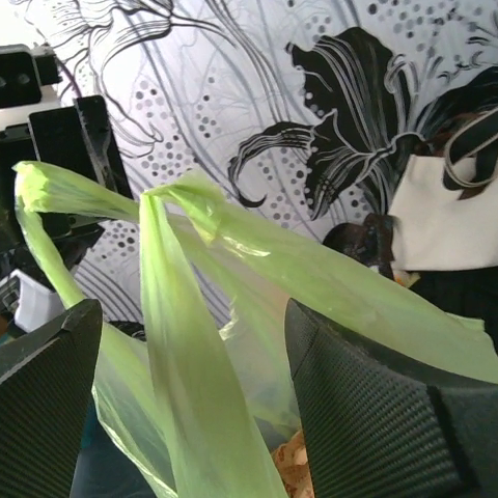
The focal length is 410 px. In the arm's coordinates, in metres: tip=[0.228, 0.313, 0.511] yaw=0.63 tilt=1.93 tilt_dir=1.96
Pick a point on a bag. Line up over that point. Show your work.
Bag: at (188, 398)
Going straight down, the gripper lands at: (206, 323)
Offset right in the picture: about -0.021 m
Offset up in the picture: about -0.012 m
Picture right, in the arm's axes = (cos(yaw), sin(yaw)) = (cos(0.63), sin(0.63)) = (0.808, 0.589)
Picture up, in the arm's axes = (-sin(yaw), cos(yaw)) = (-0.589, 0.808)
Move = offset right * picture right + offset up * picture up = -0.021 * (0.808, 0.589) + (-0.012) * (-0.589, 0.808) = (-0.010, -0.022) m
Target = tip + move = (0.228, 0.313) + (-0.010, -0.022) = (0.218, 0.291) m
Distance to move = sqrt((-0.010)^2 + (-0.022)^2) = 0.024 m
Lined up already (within 0.02 m)? 0.024 >= 0.02, so no
